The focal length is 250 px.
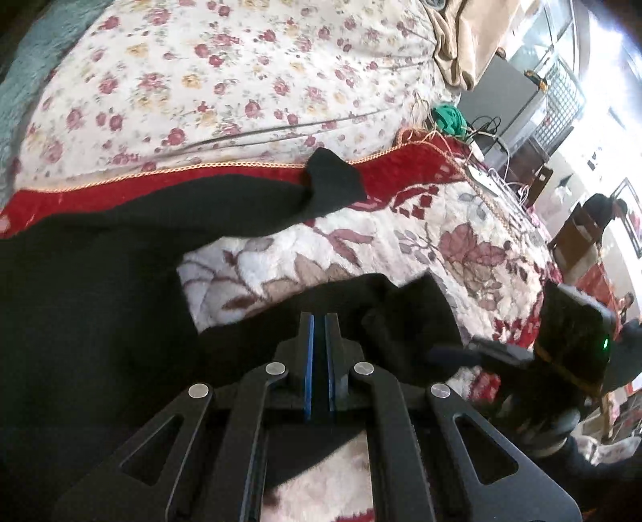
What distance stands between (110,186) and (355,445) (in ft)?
1.251

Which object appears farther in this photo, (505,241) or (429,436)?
(505,241)

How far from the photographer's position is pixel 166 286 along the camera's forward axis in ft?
0.534

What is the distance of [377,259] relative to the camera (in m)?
0.295

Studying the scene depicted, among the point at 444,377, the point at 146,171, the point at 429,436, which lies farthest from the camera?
the point at 146,171

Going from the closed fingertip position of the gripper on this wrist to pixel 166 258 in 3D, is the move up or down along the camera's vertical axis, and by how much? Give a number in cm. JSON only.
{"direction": "up", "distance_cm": 3.8}

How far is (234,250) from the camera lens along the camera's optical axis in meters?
0.220

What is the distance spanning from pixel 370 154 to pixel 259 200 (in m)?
0.346

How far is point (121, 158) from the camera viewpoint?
224 mm

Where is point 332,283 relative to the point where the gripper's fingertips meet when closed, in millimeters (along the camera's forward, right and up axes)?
(81, 12, 17)

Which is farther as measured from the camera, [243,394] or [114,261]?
[114,261]

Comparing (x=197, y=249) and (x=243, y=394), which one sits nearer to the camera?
(x=243, y=394)

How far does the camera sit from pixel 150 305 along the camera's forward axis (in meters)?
0.144

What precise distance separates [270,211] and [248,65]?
0.806ft

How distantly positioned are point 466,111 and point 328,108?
24.89 inches

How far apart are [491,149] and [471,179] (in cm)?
65.2

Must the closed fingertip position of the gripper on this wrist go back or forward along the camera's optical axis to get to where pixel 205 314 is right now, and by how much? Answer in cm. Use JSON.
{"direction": "forward", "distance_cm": 4.2}

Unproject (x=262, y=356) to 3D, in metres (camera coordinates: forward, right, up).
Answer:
(0.157, -0.037, -0.063)

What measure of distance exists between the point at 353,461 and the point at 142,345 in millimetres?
172

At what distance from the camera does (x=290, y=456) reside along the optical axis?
121 mm

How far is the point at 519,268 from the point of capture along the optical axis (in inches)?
13.88

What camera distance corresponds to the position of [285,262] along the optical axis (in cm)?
22.9

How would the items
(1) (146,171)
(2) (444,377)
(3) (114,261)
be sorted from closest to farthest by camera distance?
(3) (114,261), (2) (444,377), (1) (146,171)

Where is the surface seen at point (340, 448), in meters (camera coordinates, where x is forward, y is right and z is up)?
(0.146, 0.017, -0.137)

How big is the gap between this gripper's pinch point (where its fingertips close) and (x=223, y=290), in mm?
98

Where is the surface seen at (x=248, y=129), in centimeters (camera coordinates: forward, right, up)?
(30.8, -9.9, 19.1)

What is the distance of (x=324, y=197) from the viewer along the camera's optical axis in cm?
31.7
